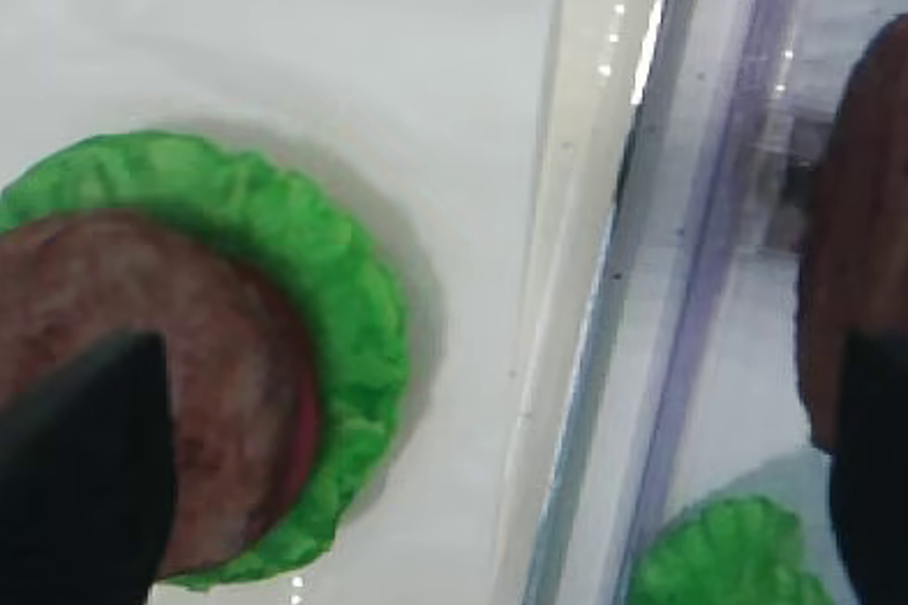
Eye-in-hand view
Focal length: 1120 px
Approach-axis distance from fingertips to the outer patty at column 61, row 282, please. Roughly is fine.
approx. 5 inches

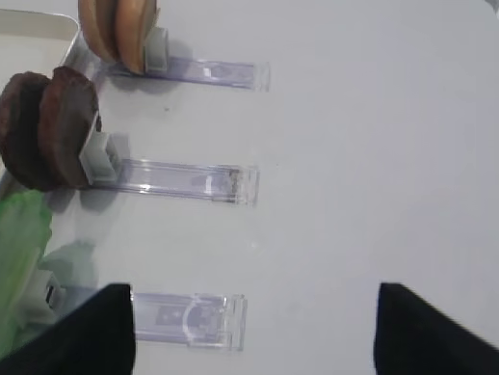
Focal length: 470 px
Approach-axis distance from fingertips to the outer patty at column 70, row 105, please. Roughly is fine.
approx. 10 inches

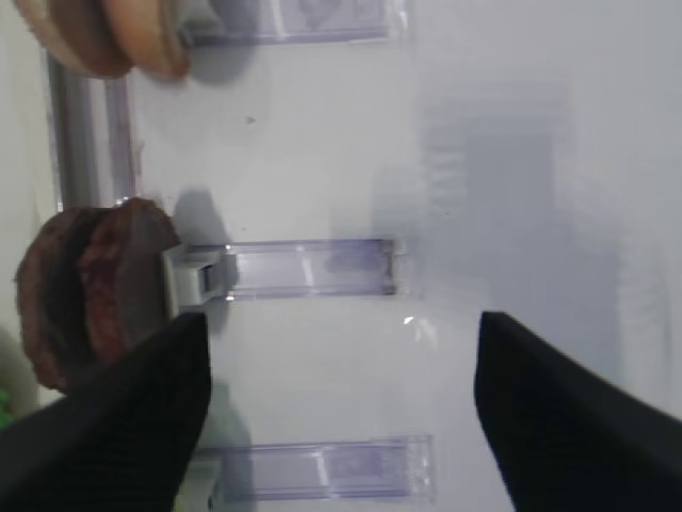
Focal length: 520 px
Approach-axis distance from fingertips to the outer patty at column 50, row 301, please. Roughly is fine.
approx. 4 inches

